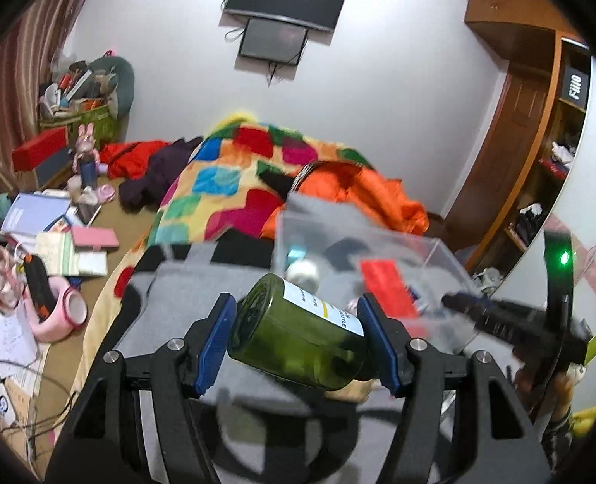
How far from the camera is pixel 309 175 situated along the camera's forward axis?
603 millimetres

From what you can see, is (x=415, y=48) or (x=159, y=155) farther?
(x=415, y=48)

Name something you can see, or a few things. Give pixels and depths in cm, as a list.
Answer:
- green bottle (298, 331): 8.8 cm

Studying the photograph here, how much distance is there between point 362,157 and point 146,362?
3.370ft

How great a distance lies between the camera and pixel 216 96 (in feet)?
4.401

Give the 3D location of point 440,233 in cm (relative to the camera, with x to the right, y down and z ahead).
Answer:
(144.2, -8.1, 209.8)

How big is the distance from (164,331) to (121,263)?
349mm

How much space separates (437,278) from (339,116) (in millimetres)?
1584

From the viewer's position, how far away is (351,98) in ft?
4.833

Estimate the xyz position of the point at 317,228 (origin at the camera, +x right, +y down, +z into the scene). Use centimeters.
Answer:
(2.5, -1.7, 30.1)

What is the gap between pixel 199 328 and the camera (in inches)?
3.27

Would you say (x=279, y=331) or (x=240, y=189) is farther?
(x=240, y=189)

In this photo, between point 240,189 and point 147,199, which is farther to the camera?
point 147,199

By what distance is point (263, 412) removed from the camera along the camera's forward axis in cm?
15.3

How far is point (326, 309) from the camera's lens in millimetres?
100

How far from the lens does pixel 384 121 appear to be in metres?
1.601

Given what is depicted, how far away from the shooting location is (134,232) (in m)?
0.613

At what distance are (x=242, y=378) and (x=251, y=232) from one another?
0.320 meters
